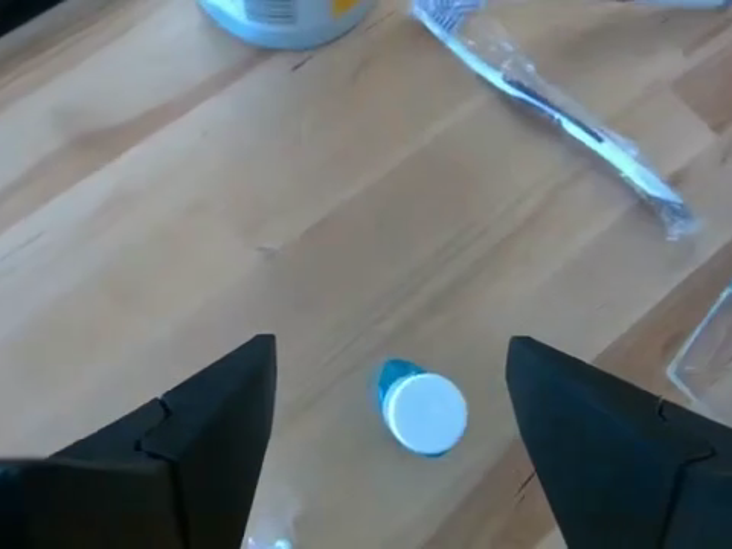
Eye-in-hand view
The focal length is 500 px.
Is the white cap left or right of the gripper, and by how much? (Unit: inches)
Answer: Right by 0.5in
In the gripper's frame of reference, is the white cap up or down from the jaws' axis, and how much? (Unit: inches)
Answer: Down by 1.2in
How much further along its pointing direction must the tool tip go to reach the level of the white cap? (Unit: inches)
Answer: 0.9in
